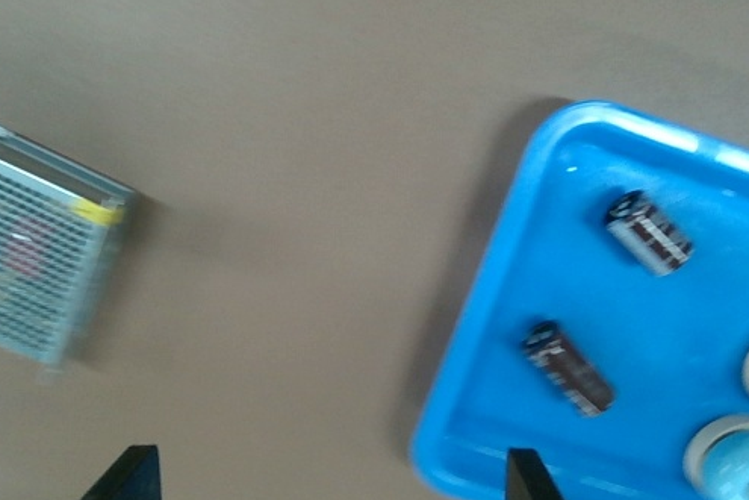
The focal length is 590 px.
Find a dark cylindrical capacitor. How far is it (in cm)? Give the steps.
Location: (642, 228)
Opposite edges: (615, 201), (680, 265)
Span in the image = √((680 - 615)² + (265 - 201)²) = 91 px
Real span ≈ 5.2 cm
Depth = focal length × real span / span in the image = 590 × 5.2 / 91 = 33.7 cm
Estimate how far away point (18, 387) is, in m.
0.40
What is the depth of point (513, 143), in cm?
35.5
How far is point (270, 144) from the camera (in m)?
0.36
